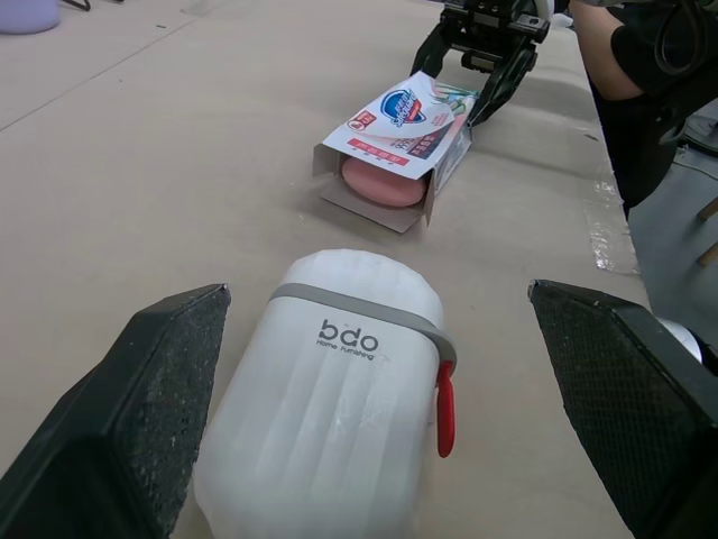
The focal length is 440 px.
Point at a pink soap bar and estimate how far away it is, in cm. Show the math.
Pixel: (385, 188)
Edge pixels: (343, 173), (420, 198)
Apparent span = √((420 − 343)² + (198 − 173)²) = 81 px
Real span ≈ 4.4 cm
Distance from the camera = focal length × real span ÷ apparent span = 440 × 4.4 ÷ 81 = 23.9 cm
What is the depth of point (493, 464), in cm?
15.4
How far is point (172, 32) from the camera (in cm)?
39.2
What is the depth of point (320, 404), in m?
0.123
